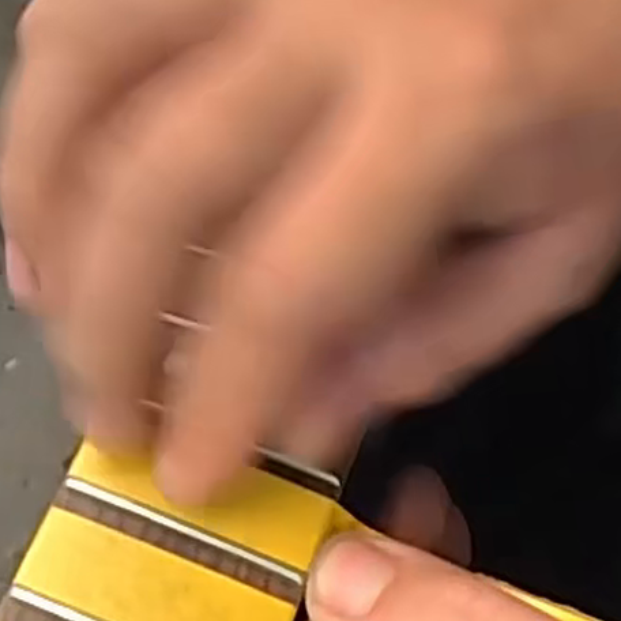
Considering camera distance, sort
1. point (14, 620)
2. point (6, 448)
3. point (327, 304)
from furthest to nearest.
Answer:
point (6, 448) > point (14, 620) > point (327, 304)

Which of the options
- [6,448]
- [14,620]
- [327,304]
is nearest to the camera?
[327,304]

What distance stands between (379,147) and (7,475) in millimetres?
119

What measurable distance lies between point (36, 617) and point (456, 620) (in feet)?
0.24

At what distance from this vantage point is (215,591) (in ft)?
0.60

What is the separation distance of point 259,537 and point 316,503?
0.01m

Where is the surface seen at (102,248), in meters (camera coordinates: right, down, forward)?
(-0.032, -0.010, 0.151)

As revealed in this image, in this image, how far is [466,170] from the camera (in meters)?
0.16

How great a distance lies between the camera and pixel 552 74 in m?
0.16

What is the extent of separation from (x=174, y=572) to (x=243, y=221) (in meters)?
0.07

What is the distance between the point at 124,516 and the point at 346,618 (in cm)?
4.5

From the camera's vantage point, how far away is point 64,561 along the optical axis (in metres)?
0.18

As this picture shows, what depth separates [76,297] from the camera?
157mm

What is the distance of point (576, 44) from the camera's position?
16.6 cm

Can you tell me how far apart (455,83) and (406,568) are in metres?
0.09

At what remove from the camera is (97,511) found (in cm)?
18.7

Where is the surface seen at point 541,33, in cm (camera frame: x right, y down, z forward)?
(4.0, -4.7, 16.4)

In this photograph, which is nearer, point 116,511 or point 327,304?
point 327,304

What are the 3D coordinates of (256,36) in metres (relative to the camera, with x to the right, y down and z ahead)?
(-0.009, -0.046, 0.161)

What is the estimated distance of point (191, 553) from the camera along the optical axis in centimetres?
18.6

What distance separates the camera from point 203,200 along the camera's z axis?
149mm
